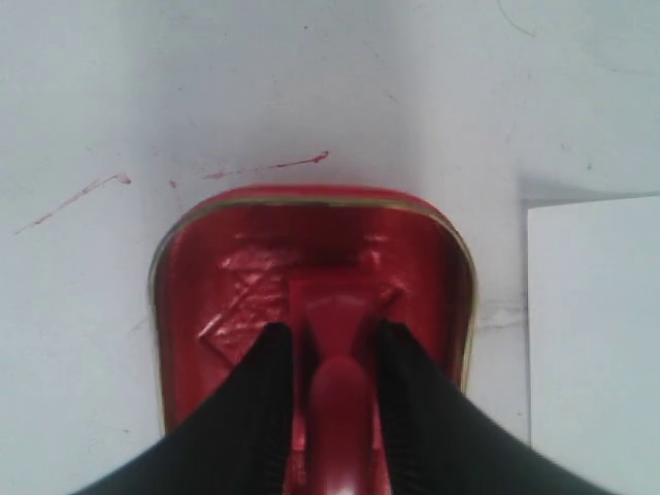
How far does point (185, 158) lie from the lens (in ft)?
0.53

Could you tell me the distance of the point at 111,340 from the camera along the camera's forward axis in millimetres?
166

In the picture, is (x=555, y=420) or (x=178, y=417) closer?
(x=178, y=417)

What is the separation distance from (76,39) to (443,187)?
12.3 cm

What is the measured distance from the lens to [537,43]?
159 mm

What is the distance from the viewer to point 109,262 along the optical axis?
0.16 metres

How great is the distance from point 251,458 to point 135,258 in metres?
0.11

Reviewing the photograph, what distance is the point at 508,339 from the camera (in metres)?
0.17

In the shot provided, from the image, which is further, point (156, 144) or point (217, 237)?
point (156, 144)

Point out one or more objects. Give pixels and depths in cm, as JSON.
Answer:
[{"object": "white paper", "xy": [599, 339], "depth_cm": 16.9}, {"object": "red stamp", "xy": [336, 392], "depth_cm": 9.8}, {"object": "open red tin", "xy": [197, 278], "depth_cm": 13.1}]

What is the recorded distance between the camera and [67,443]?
17.0 cm

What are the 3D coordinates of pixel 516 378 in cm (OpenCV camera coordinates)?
(6.3, 5.1, 17.0)

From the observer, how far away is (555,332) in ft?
0.55

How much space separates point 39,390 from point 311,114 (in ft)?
0.41

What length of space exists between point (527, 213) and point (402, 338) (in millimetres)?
82

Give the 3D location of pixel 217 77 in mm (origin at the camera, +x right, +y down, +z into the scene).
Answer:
(-34, -46, 158)

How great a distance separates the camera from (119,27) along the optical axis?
15.7 cm
